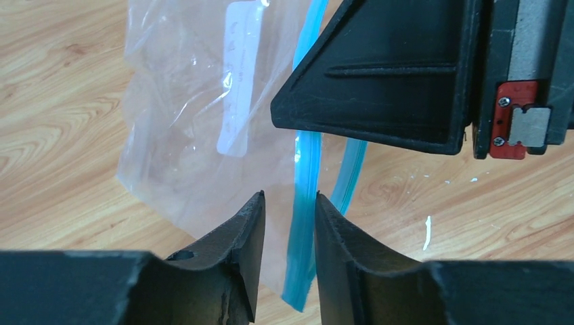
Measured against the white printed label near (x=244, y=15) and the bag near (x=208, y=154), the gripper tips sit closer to the bag.
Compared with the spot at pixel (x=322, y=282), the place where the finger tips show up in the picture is higher.
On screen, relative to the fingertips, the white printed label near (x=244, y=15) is higher.
